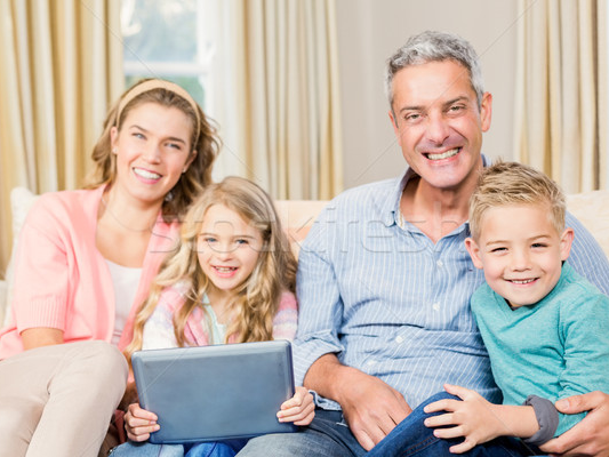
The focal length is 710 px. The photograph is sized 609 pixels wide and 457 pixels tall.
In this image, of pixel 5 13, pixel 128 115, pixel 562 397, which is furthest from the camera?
pixel 5 13

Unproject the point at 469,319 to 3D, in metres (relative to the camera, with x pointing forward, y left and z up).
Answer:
(1.44, -0.34, -0.19)

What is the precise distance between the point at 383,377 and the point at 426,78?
2.05 ft

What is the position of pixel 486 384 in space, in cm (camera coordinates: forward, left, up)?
(142, -37, -31)

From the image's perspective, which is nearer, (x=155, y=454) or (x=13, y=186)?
(x=155, y=454)

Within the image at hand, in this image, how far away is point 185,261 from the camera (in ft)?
5.45

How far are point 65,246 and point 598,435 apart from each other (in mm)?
1210

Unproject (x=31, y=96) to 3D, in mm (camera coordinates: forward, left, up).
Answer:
(2477, 956, 462)

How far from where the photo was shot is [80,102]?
2558 millimetres

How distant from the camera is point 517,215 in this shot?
124cm

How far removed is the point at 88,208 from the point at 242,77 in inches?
48.3

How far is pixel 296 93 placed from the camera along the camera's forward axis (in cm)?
290

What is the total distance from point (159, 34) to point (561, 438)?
239 cm

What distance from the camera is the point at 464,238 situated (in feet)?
4.85

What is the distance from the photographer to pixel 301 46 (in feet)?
9.63

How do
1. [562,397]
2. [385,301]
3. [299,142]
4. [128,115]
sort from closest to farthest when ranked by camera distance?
[562,397] → [385,301] → [128,115] → [299,142]

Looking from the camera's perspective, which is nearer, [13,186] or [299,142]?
[13,186]

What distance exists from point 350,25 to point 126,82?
0.98m

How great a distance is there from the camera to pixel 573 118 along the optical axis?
2.53m

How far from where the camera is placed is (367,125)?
10.1 feet

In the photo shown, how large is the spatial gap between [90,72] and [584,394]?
204 centimetres

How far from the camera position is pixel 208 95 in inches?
116

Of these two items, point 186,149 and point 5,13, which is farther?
point 5,13
